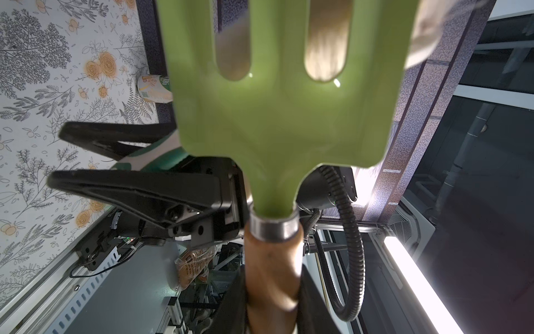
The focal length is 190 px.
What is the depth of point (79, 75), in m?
0.33
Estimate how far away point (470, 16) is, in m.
0.52
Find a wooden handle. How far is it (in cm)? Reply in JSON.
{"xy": [273, 261], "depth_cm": 6.8}
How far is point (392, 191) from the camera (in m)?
0.77
